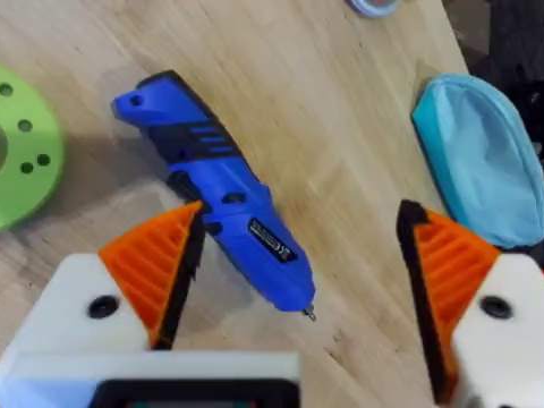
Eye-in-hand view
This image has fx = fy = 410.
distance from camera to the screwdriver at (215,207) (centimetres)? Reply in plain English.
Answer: The depth of the screwdriver at (215,207) is 26.8 cm.
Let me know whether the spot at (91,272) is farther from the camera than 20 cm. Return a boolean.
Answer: False
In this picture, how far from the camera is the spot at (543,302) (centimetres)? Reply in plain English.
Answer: Measured from the camera, the spot at (543,302) is 9.5 cm away.
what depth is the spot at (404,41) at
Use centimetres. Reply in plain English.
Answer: The distance between the lens and the spot at (404,41) is 41.2 cm.
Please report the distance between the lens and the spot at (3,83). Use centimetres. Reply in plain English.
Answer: The spot at (3,83) has a depth from the camera of 21.1 cm.
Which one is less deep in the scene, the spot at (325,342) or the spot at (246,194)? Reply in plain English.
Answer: Depth-wise, of the spot at (325,342) and the spot at (246,194), the nearer is the spot at (246,194).
